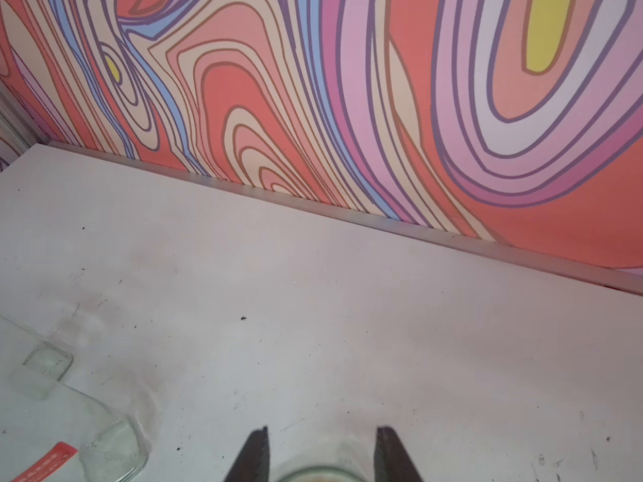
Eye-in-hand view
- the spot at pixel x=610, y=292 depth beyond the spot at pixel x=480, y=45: 5.8 cm
